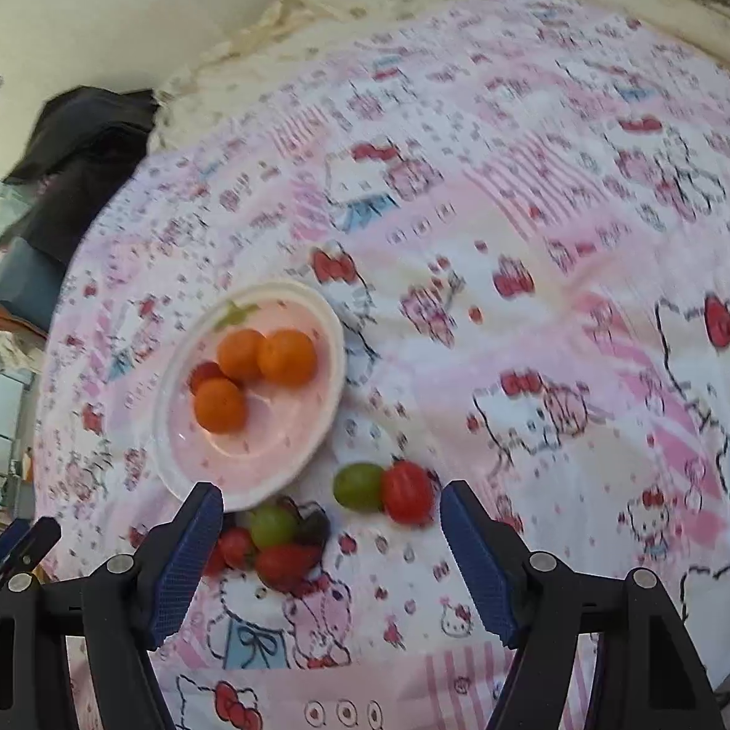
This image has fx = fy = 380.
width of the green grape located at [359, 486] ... 2.9 centimetres
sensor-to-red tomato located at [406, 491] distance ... 19.5 centimetres
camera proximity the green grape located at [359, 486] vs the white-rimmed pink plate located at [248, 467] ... the green grape
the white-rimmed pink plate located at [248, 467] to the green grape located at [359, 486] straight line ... 10.8 centimetres
